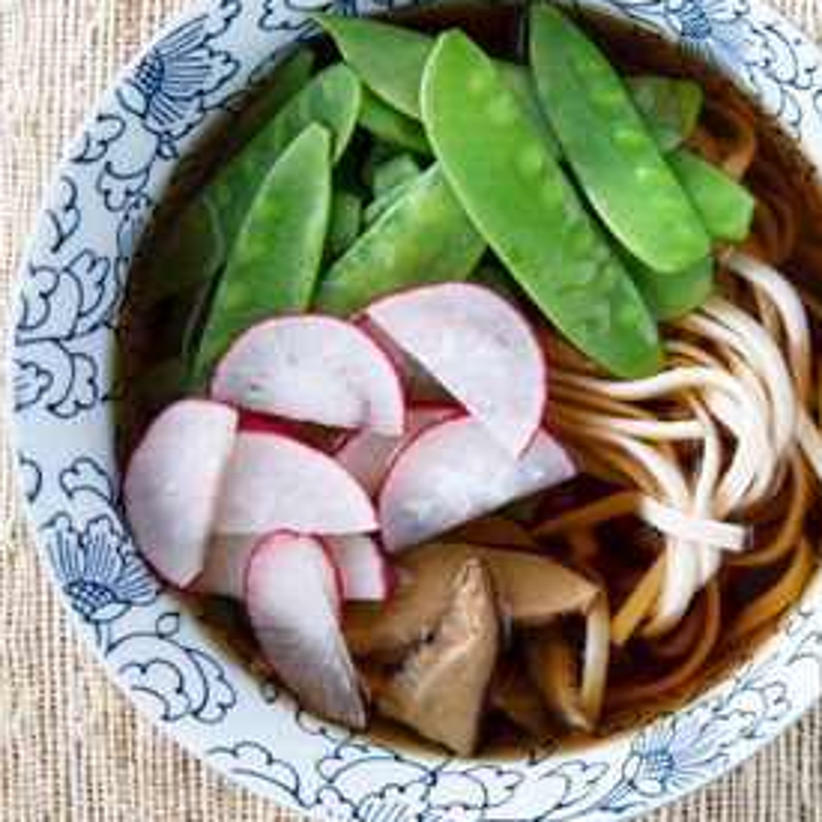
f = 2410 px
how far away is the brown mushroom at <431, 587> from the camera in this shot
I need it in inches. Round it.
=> ~20 inches
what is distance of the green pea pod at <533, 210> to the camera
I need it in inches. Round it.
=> ~19 inches
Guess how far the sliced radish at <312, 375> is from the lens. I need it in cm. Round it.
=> ~49 centimeters
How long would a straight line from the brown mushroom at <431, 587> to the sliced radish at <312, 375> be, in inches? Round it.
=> ~2 inches
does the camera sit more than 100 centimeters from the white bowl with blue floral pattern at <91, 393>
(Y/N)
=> N
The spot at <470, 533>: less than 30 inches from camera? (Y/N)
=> Y
